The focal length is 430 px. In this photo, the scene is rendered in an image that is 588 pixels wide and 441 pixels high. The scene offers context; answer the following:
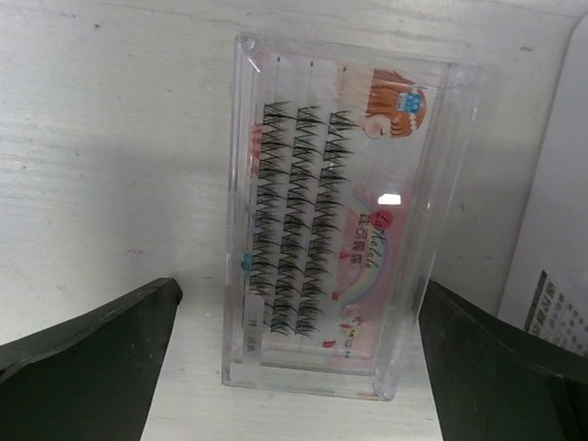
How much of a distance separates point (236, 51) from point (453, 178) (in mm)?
73

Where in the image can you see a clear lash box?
(336, 215)

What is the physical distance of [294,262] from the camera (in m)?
0.145

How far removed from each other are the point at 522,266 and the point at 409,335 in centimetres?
4.8

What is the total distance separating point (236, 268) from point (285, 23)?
7.7 centimetres

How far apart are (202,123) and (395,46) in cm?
5.8

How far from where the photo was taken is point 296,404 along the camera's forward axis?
17.2 centimetres

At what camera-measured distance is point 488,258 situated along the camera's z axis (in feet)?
0.462

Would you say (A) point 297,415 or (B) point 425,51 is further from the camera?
(A) point 297,415

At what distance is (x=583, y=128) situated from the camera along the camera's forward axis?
4.03 inches

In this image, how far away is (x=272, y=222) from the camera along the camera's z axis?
13.9 cm

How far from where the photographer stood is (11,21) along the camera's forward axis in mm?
119

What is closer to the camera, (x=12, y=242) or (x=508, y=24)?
(x=508, y=24)

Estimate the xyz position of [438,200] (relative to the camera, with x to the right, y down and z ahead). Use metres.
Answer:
(0.045, -0.006, 0.134)

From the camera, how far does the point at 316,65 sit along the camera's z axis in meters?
0.119

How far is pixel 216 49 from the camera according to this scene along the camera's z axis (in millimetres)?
119

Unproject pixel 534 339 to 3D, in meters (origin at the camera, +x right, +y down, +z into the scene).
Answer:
(0.053, 0.026, 0.090)

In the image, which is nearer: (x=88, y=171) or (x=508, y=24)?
(x=508, y=24)
